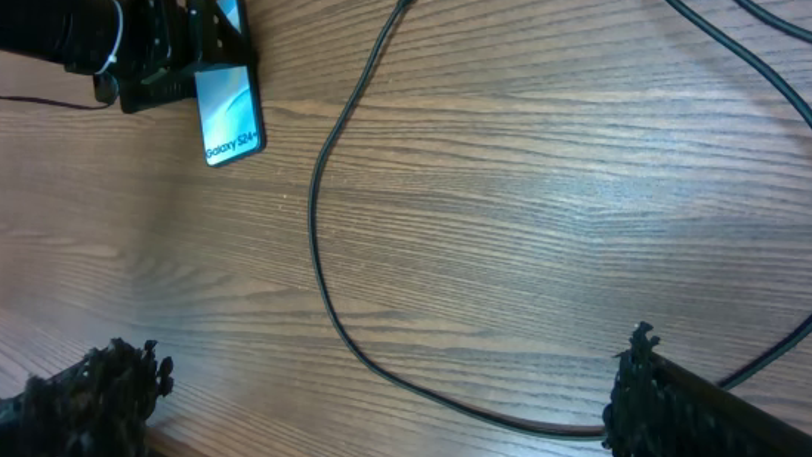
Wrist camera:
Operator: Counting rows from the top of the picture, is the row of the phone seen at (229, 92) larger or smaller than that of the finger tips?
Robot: The row number is smaller for the phone seen at (229, 92).
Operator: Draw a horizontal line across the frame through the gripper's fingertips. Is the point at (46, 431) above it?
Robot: No.
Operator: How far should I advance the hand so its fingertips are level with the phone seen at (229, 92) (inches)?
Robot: Around 14.6 inches to go.
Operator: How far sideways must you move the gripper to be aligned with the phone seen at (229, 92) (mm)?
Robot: 149 millimetres left, roughly.
